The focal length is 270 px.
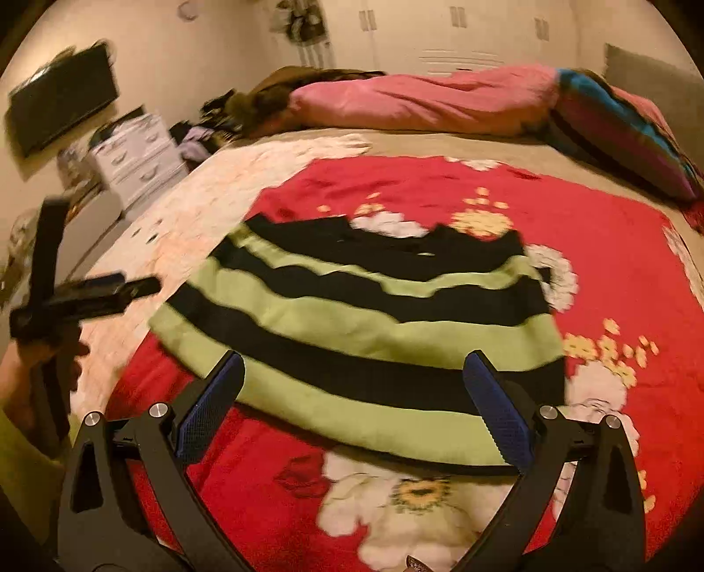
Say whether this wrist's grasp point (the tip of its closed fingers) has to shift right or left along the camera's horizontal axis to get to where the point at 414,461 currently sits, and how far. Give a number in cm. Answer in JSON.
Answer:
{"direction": "right", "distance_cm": 4.1}

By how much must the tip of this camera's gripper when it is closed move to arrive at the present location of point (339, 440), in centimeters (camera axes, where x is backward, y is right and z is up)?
(-4.0, -1.0, -7.7)

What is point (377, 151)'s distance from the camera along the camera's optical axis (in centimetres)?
61.7

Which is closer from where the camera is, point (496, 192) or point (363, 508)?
point (363, 508)

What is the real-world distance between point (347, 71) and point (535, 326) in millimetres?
1163

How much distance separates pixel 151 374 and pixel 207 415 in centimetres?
25.6

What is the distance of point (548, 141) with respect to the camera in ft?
1.890

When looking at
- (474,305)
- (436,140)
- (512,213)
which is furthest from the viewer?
(436,140)

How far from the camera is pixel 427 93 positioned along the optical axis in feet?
2.102

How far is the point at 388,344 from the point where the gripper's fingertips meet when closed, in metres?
0.087

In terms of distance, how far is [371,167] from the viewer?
0.490 metres

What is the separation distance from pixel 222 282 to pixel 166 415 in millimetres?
253

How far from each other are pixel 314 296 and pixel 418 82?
0.818 meters

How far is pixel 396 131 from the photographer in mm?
721

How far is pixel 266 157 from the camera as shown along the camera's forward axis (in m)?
0.721

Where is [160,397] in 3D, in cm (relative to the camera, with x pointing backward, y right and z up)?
(-21.9, -20.7, -12.7)

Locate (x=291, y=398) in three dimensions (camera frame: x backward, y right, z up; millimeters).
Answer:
(-190, -46, -90)

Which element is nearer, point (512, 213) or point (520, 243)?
point (520, 243)

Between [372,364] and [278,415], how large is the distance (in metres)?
0.085

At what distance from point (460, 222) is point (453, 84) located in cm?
60.7

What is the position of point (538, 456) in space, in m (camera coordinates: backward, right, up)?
(-0.047, 0.049, -0.047)

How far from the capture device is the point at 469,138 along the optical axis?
2.047 feet

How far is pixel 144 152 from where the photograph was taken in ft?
3.641

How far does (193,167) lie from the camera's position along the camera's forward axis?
4.763ft

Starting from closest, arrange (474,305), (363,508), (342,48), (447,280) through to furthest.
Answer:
(363,508), (474,305), (447,280), (342,48)

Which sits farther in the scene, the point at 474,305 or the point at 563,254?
the point at 563,254

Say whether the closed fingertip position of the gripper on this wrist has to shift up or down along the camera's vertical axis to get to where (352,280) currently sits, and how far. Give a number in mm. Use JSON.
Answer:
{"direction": "up", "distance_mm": 37}
